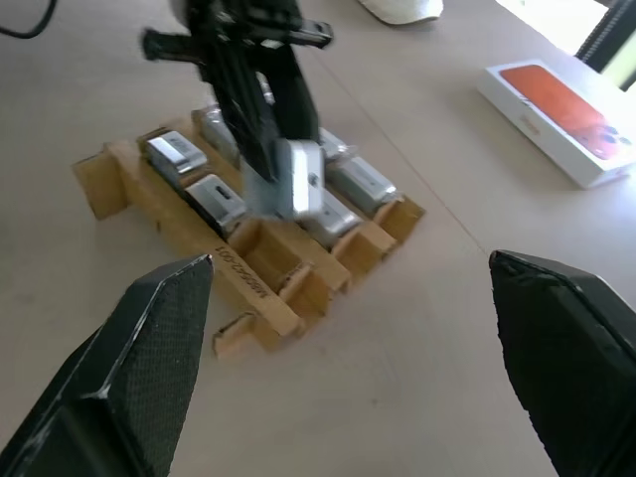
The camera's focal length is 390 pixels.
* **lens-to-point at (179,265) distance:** 86 millimetres
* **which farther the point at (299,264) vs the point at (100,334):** The point at (299,264)
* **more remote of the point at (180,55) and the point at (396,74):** The point at (396,74)
